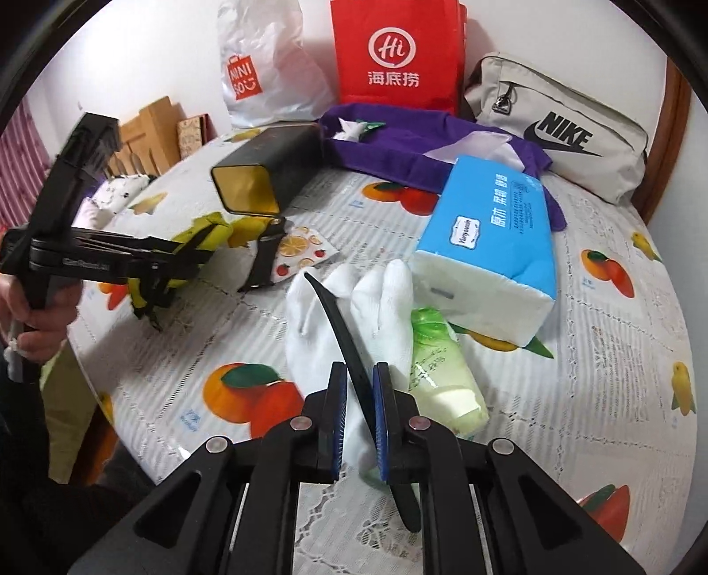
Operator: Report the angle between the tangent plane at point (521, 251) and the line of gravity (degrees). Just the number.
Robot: 82
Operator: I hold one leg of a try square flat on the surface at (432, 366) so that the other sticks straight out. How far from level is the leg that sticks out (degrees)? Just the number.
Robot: 83
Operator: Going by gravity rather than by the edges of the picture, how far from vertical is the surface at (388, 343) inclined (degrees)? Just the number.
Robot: 76
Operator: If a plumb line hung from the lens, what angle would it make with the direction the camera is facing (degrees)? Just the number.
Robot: 39
